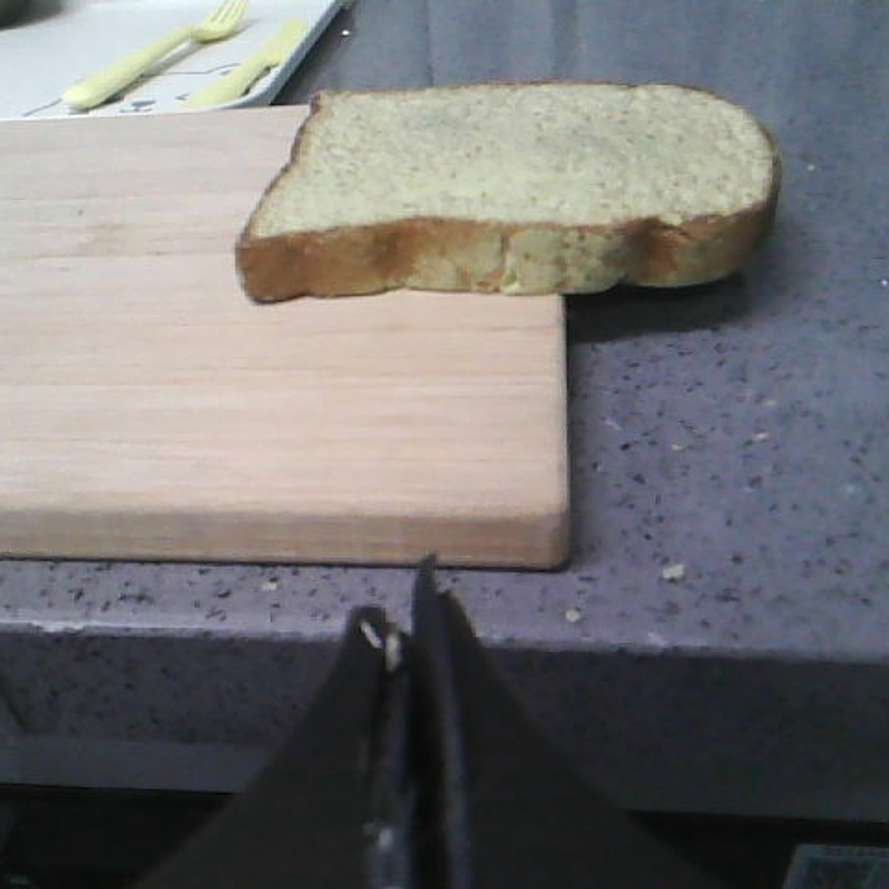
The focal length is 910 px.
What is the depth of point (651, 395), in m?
0.22
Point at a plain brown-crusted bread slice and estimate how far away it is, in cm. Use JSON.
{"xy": [517, 186], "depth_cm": 24.7}
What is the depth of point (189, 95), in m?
0.44
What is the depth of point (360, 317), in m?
0.23
